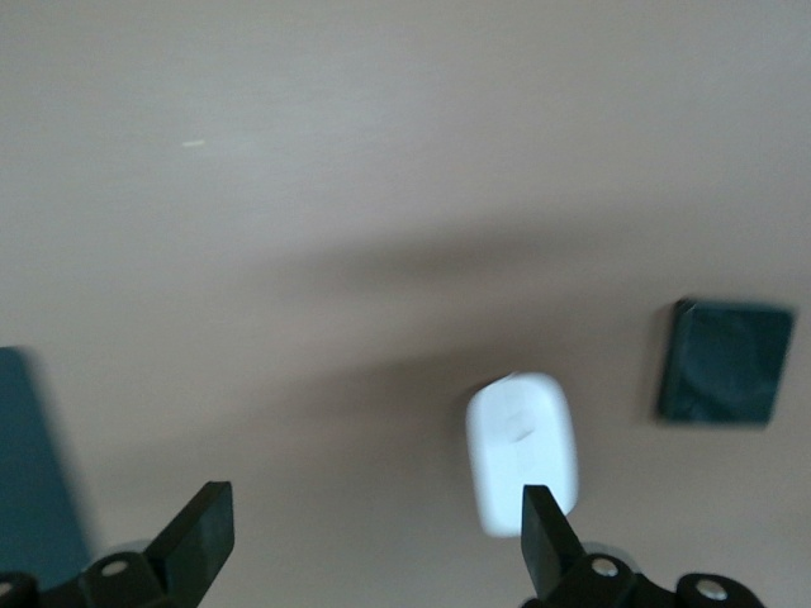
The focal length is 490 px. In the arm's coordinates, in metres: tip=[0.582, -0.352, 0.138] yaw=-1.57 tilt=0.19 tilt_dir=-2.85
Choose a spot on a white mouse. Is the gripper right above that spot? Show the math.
White mouse: pixel (520, 423)
Spot straight below the gripper: (379, 346)
Error right in the image ≈ 0.087 m
Error up in the image ≈ -0.050 m
Image right, in the arm's axes = (cos(yaw), sin(yaw)) = (cos(-1.57), sin(-1.57)) = (0.001, -1.000)
Image up, in the arm's axes = (-sin(yaw), cos(yaw)) = (1.000, 0.001)
Move = error right × image right + error up × image up = 0.087 × (0.001, -1.000) + (-0.050) × (1.000, 0.001) = (-0.050, -0.087) m
Target = tip + move = (0.582, -0.352) + (-0.050, -0.087) = (0.532, -0.439) m
Length of the move = √((-0.050)² + (-0.087)²) = 0.100 m
Lined up (within 0.02 m)? 0.100 ≥ 0.02, so no
